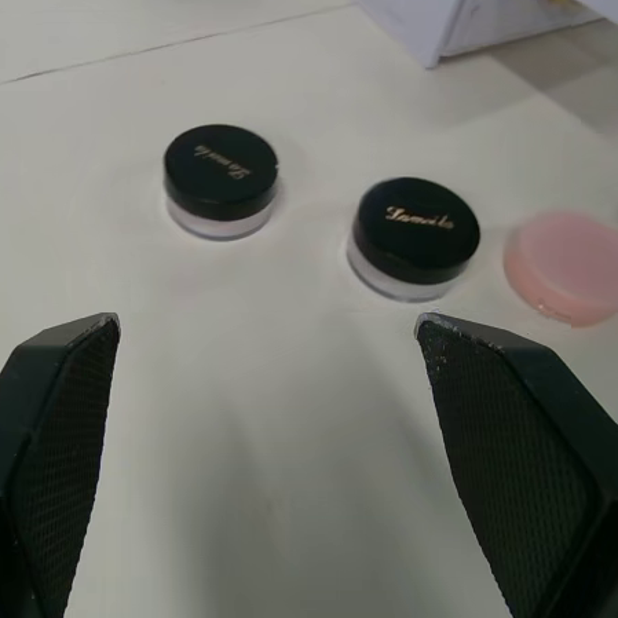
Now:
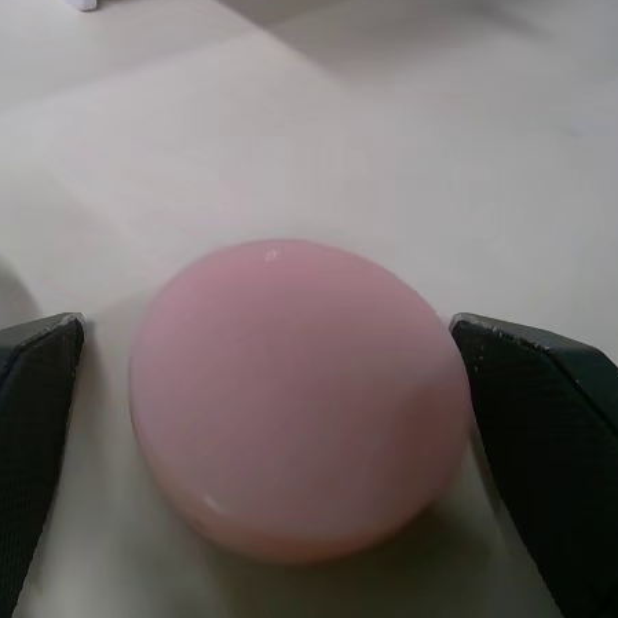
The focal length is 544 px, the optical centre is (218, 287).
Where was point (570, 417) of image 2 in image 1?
on the gripper
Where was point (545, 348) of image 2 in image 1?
on the gripper
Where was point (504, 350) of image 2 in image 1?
on the gripper
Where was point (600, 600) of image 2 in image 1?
on the gripper
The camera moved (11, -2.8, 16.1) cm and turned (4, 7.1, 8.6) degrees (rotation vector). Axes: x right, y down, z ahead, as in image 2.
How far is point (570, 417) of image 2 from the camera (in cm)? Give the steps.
Same point in image 1: it moves with the camera, so can't triangulate
Estimated depth ≈ 6.7 cm
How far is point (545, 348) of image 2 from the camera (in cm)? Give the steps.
Same point in image 1: it moves with the camera, so can't triangulate
Estimated depth ≈ 7.4 cm
